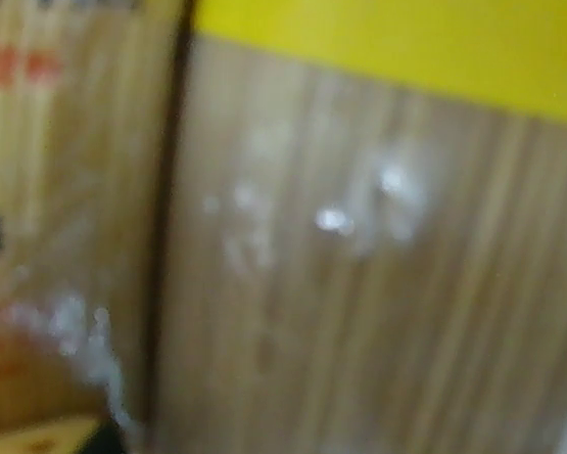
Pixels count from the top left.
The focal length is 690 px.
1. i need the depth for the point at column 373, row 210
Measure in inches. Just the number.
2.6
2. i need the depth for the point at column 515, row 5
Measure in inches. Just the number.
2.2
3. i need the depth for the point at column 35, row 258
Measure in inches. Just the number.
3.2
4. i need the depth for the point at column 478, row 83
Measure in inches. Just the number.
2.3
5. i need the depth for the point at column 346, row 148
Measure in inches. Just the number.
2.6
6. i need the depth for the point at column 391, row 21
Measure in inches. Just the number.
2.4
